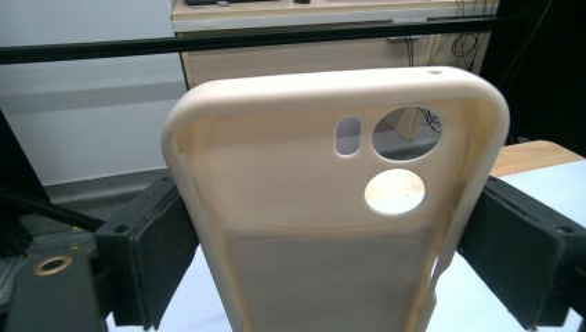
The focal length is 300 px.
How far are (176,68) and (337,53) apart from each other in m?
0.719

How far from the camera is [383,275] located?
0.311ft

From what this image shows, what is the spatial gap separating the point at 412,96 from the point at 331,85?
0.67 inches

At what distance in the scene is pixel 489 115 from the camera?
0.064 m

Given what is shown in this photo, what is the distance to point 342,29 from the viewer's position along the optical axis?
1.006 meters

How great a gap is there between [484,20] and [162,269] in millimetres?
1417

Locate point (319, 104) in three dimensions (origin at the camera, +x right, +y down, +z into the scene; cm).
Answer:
(0.5, -1.3, 6.1)

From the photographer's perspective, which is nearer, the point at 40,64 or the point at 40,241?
the point at 40,64

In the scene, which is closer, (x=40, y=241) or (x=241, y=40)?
(x=241, y=40)

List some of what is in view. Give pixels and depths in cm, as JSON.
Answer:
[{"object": "case", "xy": [332, 208], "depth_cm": 8.2}]

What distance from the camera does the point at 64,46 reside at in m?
0.834

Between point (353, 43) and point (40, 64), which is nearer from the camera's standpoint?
point (40, 64)

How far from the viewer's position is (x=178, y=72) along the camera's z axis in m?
1.234

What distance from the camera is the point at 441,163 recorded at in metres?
0.075

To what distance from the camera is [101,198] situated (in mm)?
1375

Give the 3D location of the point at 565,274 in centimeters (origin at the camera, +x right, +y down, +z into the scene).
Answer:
(5.5, 2.2, 6.1)

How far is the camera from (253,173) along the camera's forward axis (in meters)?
0.075

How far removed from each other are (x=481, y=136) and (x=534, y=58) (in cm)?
155.1
